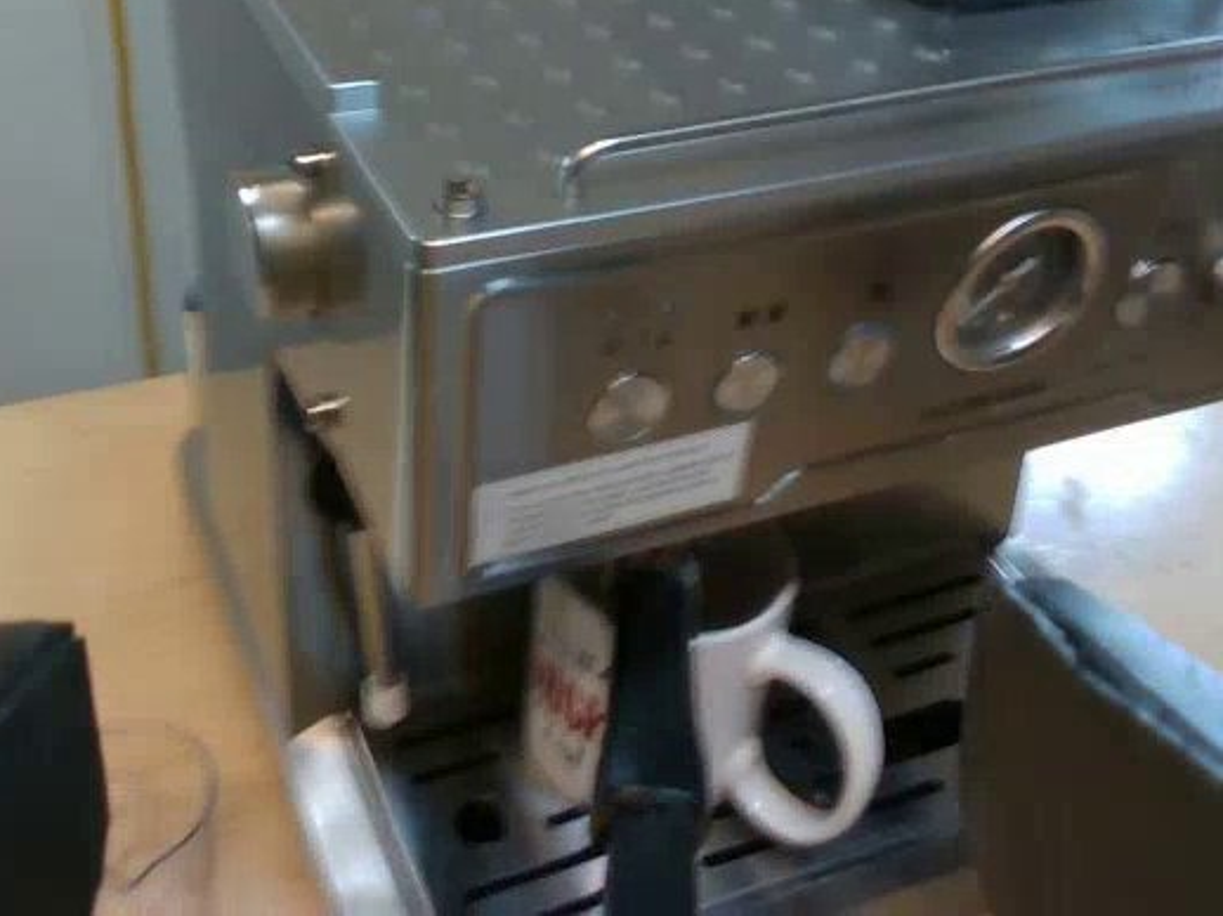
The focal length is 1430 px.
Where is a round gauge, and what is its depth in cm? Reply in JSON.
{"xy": [1025, 289], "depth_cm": 34.5}
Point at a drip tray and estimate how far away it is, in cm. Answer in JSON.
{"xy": [496, 846], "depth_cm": 46.7}
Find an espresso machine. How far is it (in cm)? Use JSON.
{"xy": [716, 161], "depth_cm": 29.3}
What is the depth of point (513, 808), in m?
0.479
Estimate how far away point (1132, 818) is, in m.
0.094
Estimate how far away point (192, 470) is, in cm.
60.7
